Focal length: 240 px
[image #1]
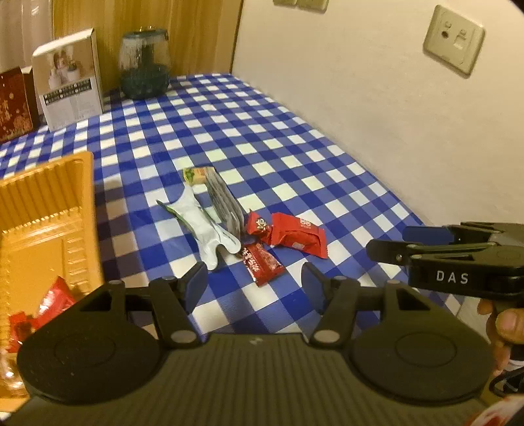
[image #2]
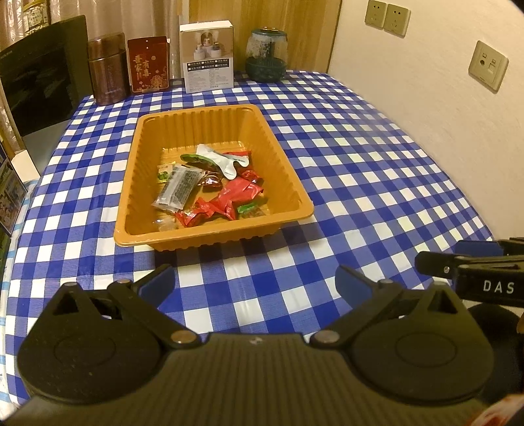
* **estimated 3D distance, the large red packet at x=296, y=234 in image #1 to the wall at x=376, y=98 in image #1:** 287 mm
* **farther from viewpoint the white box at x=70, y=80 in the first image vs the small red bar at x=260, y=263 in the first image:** the white box
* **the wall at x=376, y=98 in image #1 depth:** 353 mm
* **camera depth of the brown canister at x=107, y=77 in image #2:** 487 mm
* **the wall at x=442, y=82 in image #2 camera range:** 390 mm
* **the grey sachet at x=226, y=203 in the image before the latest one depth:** 253 mm
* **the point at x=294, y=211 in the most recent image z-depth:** 261 mm
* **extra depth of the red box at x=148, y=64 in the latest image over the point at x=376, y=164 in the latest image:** 80 mm
